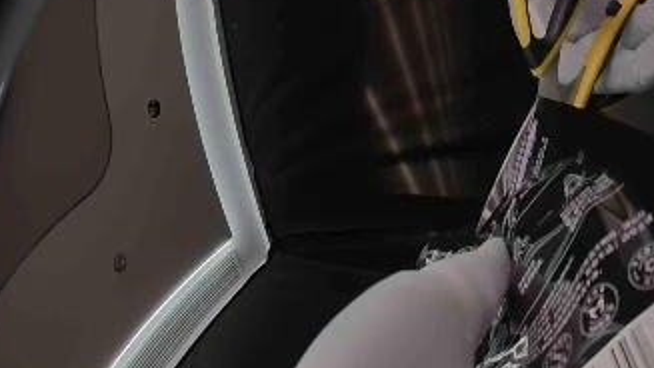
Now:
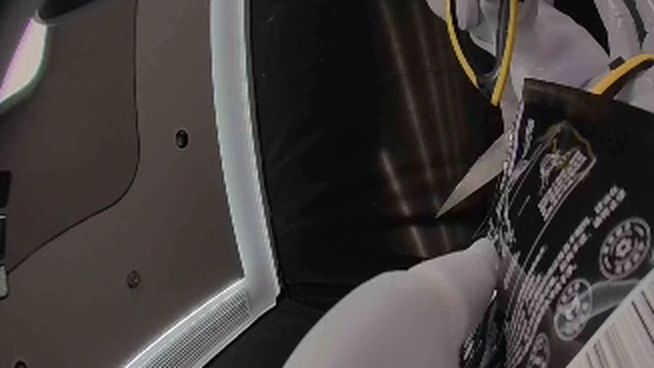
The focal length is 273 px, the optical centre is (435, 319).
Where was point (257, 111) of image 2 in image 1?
[230, 64]
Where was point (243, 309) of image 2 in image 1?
[234, 270]
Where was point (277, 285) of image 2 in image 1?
[266, 240]
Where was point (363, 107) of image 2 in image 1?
[342, 43]
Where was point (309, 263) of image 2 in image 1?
[297, 213]
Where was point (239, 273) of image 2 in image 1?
[226, 234]
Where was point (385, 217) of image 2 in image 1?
[372, 156]
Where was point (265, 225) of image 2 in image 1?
[249, 180]
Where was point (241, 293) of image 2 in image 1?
[230, 254]
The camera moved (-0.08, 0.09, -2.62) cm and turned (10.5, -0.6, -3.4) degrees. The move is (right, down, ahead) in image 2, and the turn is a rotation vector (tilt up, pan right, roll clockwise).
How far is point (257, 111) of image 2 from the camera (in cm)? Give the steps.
Match in image 1: (230, 64)
Lens distortion: too large to triangulate
Depth ≈ 108.7 cm
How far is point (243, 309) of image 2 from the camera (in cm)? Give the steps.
Match in image 1: (234, 270)
Lens distortion: too large to triangulate
Depth ≈ 130.3 cm
